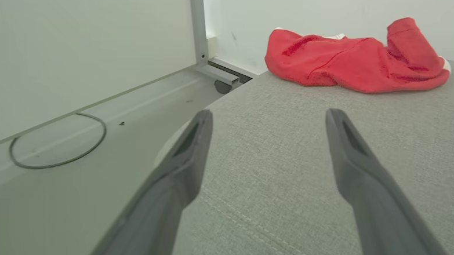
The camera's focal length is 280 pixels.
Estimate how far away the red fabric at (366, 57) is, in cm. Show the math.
Real size ~ 23.5 cm
Edge pixels: (267, 66), (435, 52)
Apparent size = sqrt((435 - 267)**2 + (66 - 52)**2) = 169 px
Depth = focal length * real size / apparent size = 280 * 23.5 / 169 = 38.9 cm
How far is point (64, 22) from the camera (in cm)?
68.1
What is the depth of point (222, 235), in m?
0.23
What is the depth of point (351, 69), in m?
0.38
